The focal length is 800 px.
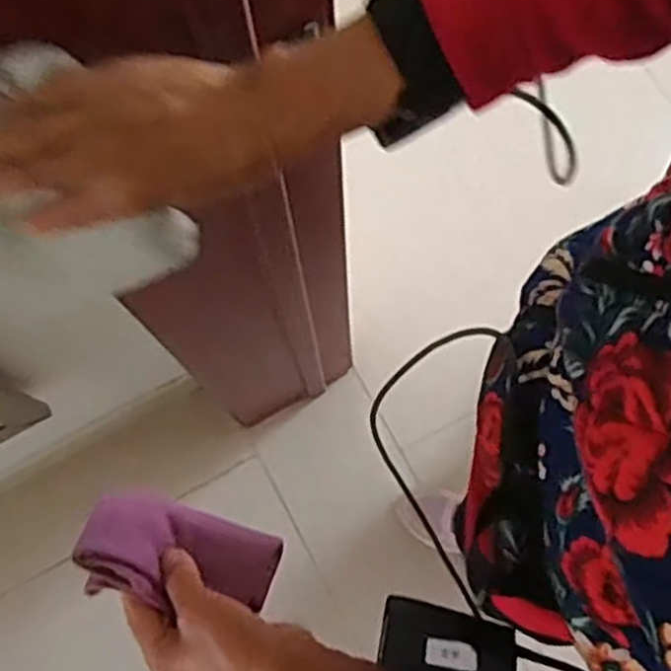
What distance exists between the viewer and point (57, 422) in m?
1.278

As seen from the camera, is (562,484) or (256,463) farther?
(256,463)

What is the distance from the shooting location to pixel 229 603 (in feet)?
1.491

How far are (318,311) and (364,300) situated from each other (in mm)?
90

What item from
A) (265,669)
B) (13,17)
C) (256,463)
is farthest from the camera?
(256,463)

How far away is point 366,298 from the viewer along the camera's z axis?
1389mm

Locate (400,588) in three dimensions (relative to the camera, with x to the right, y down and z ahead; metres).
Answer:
(0.114, 0.445, 1.399)

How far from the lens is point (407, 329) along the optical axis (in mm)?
1430

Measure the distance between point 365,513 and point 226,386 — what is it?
403 mm

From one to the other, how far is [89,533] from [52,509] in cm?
108.8

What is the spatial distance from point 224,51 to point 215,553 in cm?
30.3

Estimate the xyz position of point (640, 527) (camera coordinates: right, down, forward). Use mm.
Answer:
(98, 62, 255)

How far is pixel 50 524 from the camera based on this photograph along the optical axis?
1.484 m

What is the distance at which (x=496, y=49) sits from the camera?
0.352 metres

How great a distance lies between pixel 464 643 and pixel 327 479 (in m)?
1.002

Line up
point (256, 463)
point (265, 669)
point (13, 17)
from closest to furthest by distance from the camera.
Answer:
point (13, 17)
point (265, 669)
point (256, 463)

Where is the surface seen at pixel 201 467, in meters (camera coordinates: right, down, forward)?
(-0.230, 0.227, 1.373)

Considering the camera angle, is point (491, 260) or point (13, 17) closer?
point (13, 17)

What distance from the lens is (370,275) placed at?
4.517ft

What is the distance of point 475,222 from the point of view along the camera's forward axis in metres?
1.416

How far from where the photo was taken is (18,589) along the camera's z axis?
1488 millimetres

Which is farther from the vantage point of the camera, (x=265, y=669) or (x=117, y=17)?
(x=265, y=669)

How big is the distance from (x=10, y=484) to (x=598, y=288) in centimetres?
130.1
